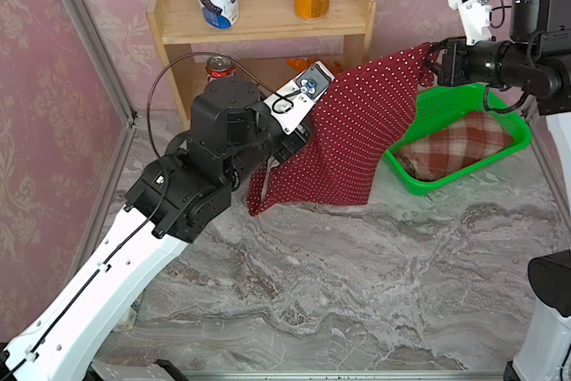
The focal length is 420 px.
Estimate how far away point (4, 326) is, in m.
0.778
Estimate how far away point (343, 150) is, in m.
0.747
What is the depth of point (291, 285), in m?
0.906
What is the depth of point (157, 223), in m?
0.408
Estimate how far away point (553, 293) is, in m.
0.519
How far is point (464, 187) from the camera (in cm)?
106.7
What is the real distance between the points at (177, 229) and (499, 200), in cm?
87.5
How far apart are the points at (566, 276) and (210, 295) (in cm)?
66.7
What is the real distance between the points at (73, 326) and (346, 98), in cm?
44.9
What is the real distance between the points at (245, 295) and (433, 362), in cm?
39.6
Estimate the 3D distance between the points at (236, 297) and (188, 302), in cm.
10.2
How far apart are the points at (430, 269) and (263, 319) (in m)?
0.377
